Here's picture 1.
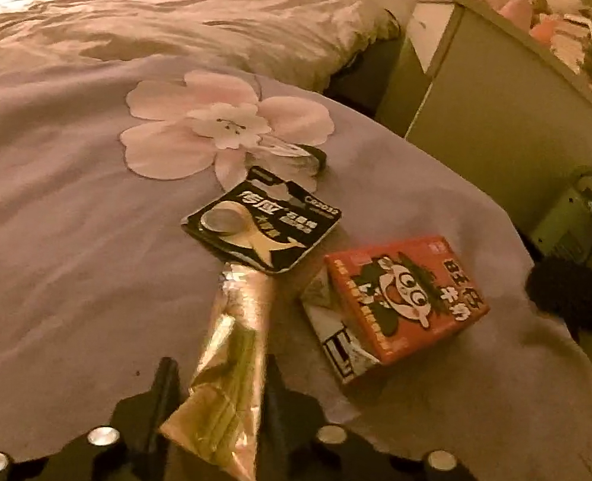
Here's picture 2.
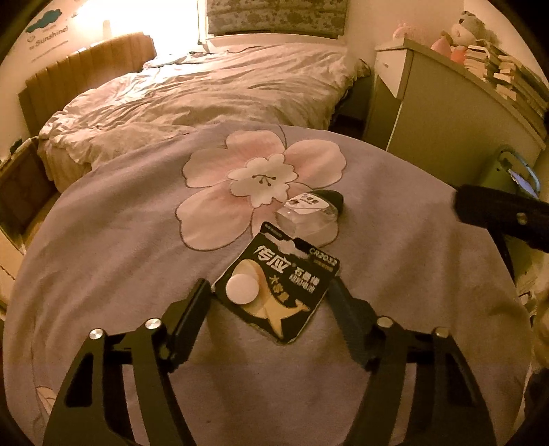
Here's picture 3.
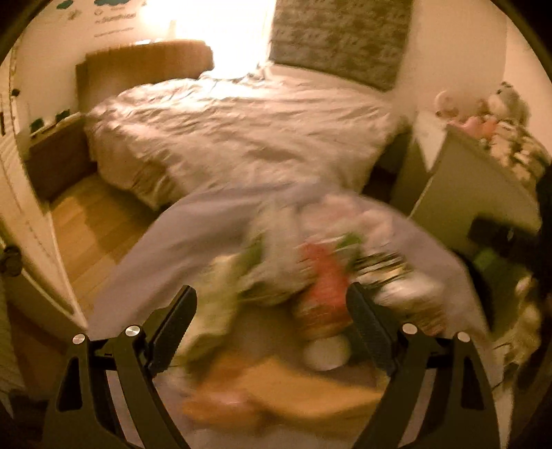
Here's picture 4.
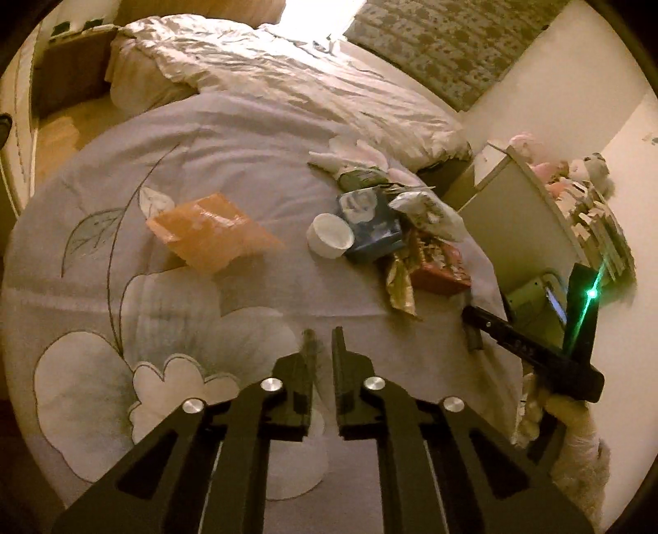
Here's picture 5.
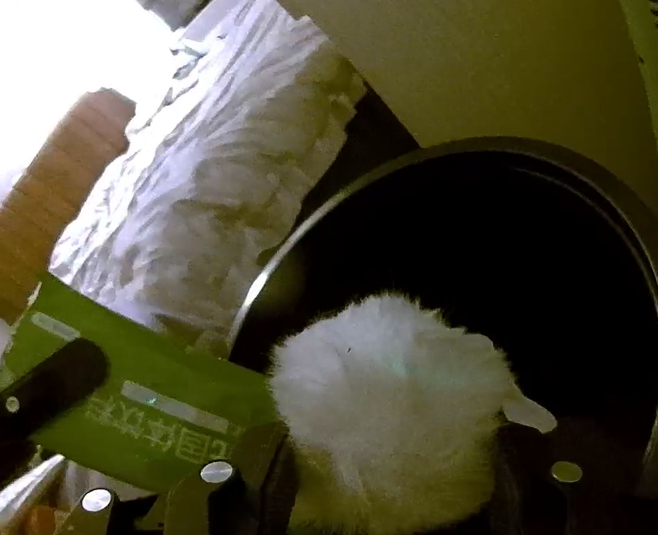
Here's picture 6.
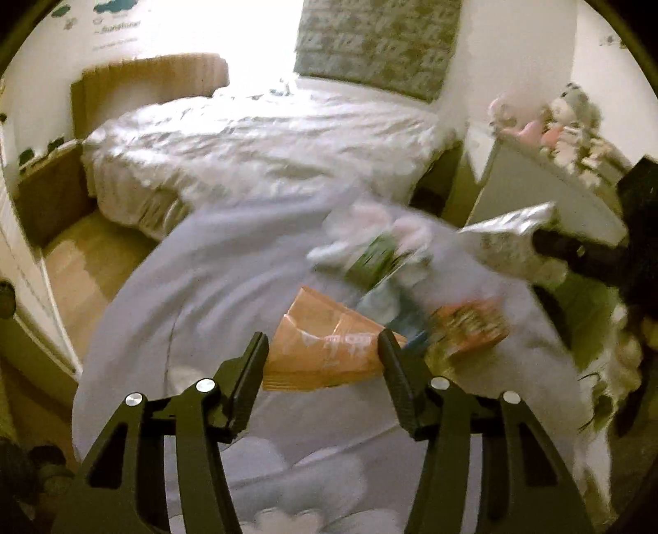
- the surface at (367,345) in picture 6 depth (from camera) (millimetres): 110
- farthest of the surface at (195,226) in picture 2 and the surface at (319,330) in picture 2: surface at (195,226) in picture 2
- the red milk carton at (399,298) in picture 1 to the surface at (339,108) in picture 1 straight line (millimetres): 232
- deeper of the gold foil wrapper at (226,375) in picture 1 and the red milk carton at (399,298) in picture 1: red milk carton
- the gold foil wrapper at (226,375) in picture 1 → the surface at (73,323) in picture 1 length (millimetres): 64
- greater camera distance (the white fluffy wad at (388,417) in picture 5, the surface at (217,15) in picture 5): surface at (217,15) in picture 5
